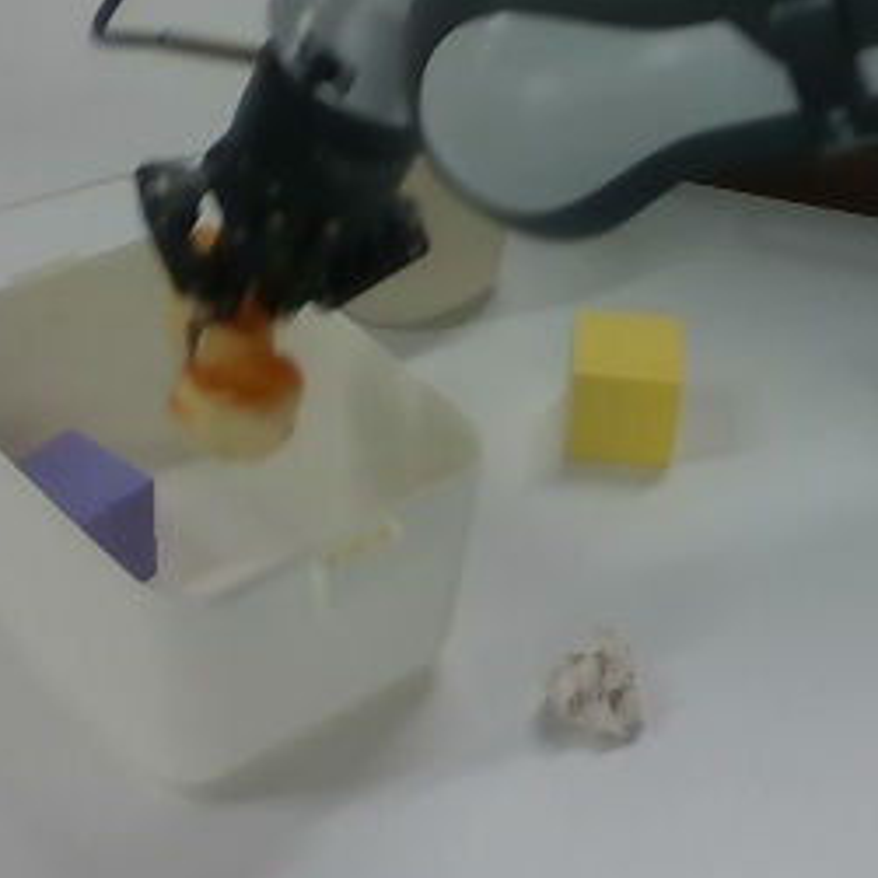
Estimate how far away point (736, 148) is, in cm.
65.4
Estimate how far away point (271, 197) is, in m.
0.870
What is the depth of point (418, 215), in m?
0.919
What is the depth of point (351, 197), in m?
0.845
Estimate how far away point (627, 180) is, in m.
0.668
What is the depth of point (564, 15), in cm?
65.1
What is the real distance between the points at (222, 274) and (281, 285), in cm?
2.7
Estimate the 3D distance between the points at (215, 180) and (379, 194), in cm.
6.7
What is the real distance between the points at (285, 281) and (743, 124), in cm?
32.0
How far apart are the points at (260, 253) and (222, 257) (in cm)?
3.5
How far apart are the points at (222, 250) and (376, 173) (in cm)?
10.9
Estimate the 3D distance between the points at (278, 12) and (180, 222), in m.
0.109
